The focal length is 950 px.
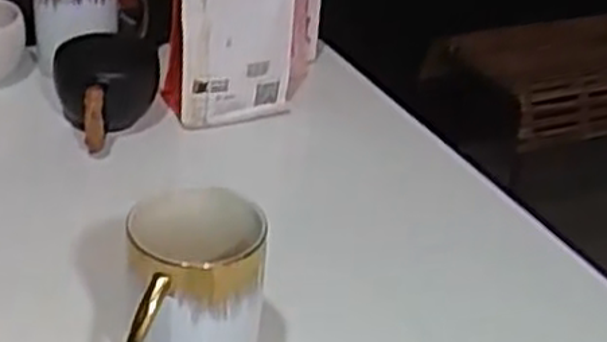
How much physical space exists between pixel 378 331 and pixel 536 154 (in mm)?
1415

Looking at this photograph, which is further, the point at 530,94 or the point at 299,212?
the point at 530,94

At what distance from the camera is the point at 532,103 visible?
81.69 inches

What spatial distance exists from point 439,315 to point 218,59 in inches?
10.35

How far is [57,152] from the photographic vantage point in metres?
0.733

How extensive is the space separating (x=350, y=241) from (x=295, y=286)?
0.182 feet

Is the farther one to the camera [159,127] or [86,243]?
[159,127]

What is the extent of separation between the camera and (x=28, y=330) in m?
0.573

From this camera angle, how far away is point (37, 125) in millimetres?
773

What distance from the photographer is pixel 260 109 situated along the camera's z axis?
0.796 metres

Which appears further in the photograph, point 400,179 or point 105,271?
point 400,179

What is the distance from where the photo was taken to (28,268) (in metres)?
0.622

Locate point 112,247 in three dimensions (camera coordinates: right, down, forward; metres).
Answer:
(-0.123, 0.049, 0.610)

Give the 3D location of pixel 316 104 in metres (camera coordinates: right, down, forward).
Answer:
(0.012, -0.058, 0.834)

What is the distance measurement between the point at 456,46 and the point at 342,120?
4.909ft

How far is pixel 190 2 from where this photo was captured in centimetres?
74.3

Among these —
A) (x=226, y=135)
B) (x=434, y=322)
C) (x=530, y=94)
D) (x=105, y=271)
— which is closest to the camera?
(x=105, y=271)

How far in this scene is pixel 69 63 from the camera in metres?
0.737

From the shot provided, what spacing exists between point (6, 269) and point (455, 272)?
1.061 ft

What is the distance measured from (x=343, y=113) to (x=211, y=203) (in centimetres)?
31.4

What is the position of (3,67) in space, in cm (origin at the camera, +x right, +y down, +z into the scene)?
(-25.3, -8.7, 78.8)

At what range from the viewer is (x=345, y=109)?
2.665 ft

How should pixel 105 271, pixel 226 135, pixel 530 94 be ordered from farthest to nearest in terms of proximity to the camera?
pixel 530 94 → pixel 226 135 → pixel 105 271
